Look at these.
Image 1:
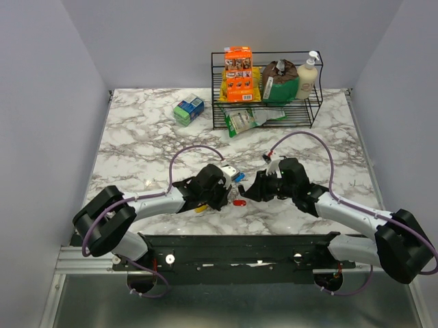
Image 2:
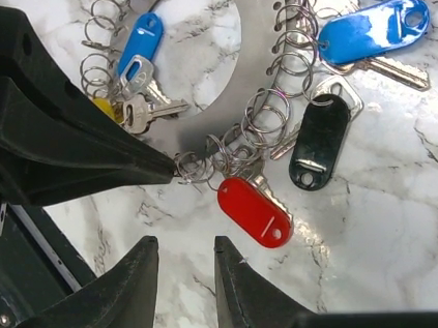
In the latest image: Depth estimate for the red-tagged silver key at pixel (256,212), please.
It's about 8.6 in away.

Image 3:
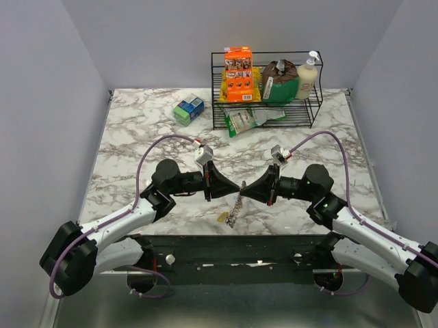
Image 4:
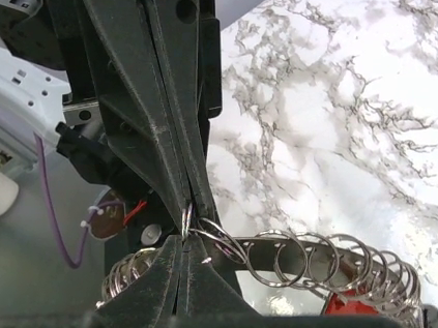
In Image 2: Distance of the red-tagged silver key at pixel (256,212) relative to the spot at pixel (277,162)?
I get 1.1 in.

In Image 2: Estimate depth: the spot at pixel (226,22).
Around 9.5 in.

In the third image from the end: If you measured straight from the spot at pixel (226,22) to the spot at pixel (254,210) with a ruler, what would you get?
About 4.4 in, straight-line.

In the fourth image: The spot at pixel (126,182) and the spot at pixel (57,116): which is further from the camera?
The spot at pixel (126,182), by depth.

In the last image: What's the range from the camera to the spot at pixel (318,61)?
I'd say 20.6 in.

